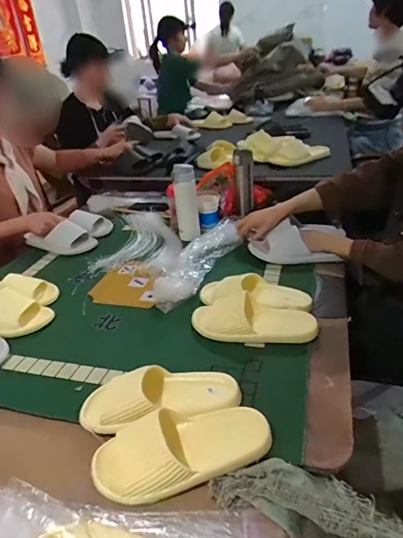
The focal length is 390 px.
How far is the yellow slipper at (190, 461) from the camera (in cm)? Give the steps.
Opposite edges: (94, 486), (265, 416)
Actual size parallel to the image plane ≈ 26.1 cm
Apparent size = √((265 - 94)² + (486 - 416)²) = 185 px
Depth = focal length × actual size / apparent size = 390 × 26.1 / 185 = 55.0 cm
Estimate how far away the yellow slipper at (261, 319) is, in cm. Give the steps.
Opposite edges: (190, 319), (316, 319)
Actual size parallel to the image plane ≈ 25.5 cm
Apparent size = 316 - 190 = 126 px
Depth = focal length × actual size / apparent size = 390 × 25.5 / 126 = 78.9 cm
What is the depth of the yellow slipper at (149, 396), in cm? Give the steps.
Opposite edges: (79, 418), (237, 382)
Actual size parallel to the image plane ≈ 26.4 cm
Apparent size = √((237 - 79)² + (418 - 382)²) = 162 px
Depth = focal length × actual size / apparent size = 390 × 26.4 / 162 = 63.6 cm
